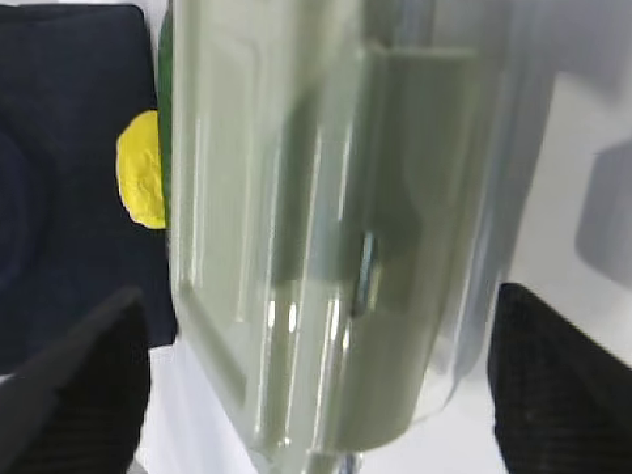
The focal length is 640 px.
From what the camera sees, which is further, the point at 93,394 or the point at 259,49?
the point at 259,49

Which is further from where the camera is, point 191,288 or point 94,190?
point 94,190

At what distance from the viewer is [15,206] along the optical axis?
37.9cm

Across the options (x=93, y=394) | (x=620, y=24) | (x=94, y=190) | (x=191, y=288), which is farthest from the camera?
(x=94, y=190)

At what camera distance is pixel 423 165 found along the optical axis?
0.11m

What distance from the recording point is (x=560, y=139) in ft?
0.46

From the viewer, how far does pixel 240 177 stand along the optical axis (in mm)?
146

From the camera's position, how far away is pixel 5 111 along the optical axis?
15.38 inches

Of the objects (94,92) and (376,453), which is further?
(94,92)

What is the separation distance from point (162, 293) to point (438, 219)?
0.34m

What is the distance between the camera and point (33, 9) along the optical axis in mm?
421

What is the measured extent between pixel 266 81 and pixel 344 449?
0.07 meters

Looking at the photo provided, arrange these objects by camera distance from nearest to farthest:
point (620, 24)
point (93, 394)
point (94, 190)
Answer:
1. point (93, 394)
2. point (620, 24)
3. point (94, 190)

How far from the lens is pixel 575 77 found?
0.444 ft

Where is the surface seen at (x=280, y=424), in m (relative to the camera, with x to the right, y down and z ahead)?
(-0.008, 0.040, 0.142)

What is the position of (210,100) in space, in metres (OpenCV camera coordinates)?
(-0.027, -0.035, 0.161)

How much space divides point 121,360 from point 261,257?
0.04 metres

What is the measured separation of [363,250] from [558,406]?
0.04 metres

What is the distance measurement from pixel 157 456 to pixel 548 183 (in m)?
0.47

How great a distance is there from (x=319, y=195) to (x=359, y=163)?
1.0cm

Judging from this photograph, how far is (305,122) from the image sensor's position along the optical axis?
11.2cm

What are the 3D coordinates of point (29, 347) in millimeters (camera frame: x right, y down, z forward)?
(-174, 67, 400)

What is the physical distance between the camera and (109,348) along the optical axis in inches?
3.92
